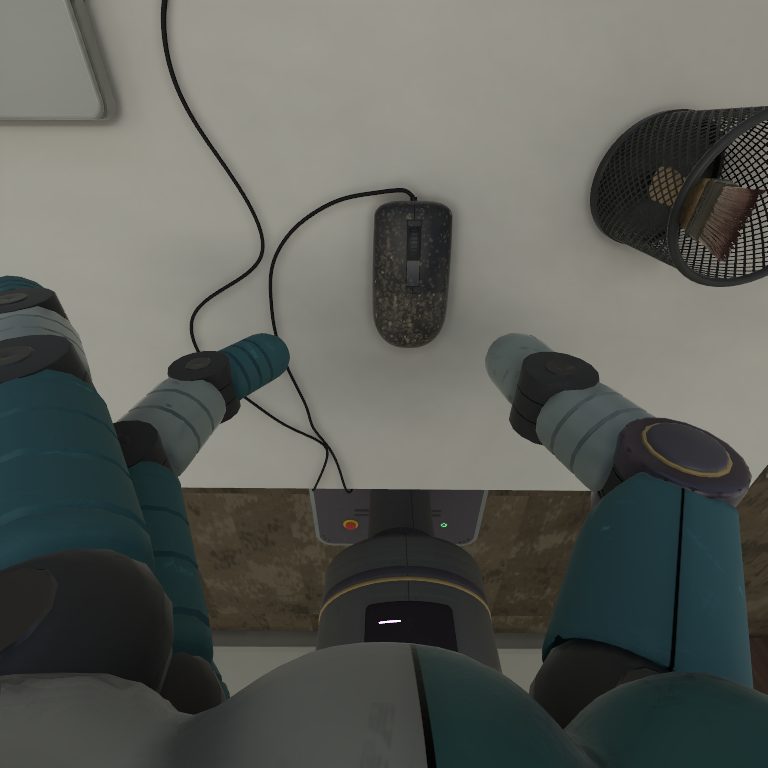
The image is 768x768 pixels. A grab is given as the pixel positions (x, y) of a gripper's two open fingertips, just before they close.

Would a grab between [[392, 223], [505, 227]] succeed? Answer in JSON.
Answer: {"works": false, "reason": "finger_hits_object"}

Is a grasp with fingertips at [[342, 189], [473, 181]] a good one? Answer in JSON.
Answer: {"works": false, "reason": "slips"}

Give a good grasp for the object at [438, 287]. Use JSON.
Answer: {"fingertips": [[358, 276], [461, 276]]}

